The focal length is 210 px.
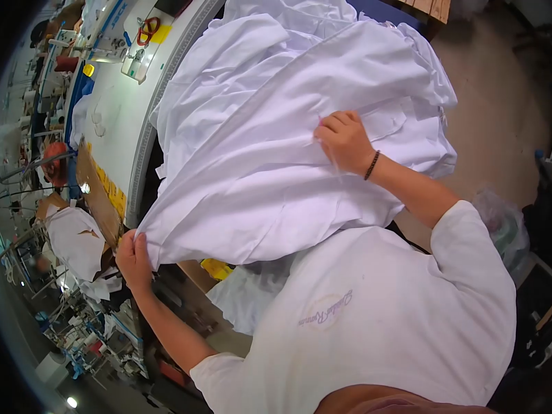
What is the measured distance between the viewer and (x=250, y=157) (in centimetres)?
32.5

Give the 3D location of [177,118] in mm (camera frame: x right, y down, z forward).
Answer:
(-229, -200, 418)

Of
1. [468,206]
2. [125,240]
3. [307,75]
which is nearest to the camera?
[468,206]

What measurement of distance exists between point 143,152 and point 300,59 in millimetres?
522

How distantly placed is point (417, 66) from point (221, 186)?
426 millimetres

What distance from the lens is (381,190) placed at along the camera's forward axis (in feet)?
1.22

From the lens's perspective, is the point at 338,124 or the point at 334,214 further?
the point at 334,214

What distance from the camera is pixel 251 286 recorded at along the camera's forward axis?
0.83 m

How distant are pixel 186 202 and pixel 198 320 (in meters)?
2.04

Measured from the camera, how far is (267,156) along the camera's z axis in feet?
1.09

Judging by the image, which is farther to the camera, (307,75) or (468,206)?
(307,75)

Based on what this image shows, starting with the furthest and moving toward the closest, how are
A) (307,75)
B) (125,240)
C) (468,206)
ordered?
(307,75)
(125,240)
(468,206)

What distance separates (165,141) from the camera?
0.46 metres

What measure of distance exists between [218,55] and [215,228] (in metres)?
0.34

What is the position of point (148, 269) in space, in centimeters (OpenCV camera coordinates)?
(-21.6, 10.2, 29.8)

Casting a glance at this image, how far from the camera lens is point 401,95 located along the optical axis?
0.33 metres

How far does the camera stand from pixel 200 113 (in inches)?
15.36

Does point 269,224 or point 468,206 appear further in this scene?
point 269,224

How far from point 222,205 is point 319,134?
0.19 meters

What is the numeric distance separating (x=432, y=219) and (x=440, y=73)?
0.33 m

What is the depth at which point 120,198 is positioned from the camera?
634mm

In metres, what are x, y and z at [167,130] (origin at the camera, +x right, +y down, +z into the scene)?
(-0.264, -0.178, 0.436)

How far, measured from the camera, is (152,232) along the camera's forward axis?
1.011 ft
